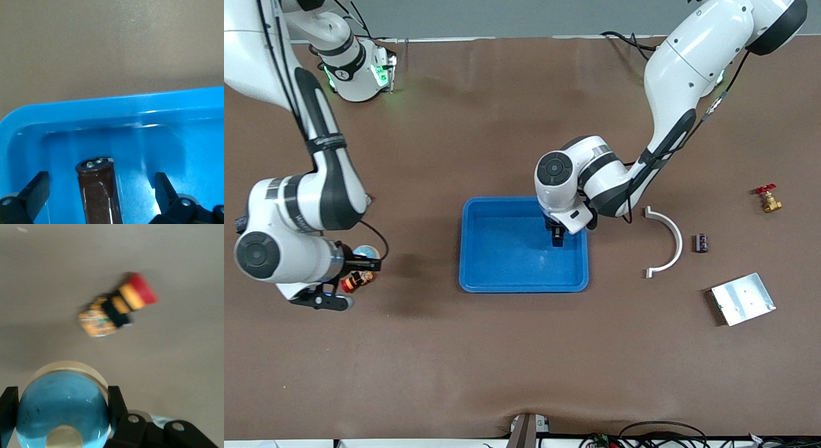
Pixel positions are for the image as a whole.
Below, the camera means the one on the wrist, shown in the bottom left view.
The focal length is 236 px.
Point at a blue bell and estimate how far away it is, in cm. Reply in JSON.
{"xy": [61, 413], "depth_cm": 12.4}
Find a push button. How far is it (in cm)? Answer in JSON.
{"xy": [116, 305], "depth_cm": 24.0}
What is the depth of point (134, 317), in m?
0.270
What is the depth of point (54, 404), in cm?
12.6
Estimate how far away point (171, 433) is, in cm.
10.0
